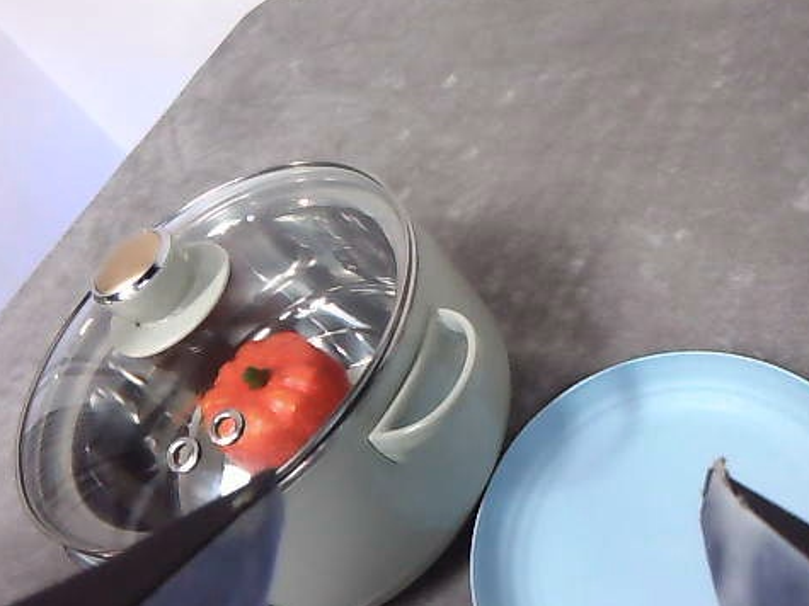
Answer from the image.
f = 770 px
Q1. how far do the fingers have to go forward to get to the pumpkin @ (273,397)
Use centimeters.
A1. It's 24.3 cm.

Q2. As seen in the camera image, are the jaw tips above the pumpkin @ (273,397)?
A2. No.

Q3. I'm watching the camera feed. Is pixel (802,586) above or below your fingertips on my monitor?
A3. In the picture, pixel (802,586) is below the fingertips.

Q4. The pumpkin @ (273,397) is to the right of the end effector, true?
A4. no

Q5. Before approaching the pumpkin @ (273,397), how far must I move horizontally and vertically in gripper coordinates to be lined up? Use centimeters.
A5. Move 11.3 cm left and 9.8 cm down.

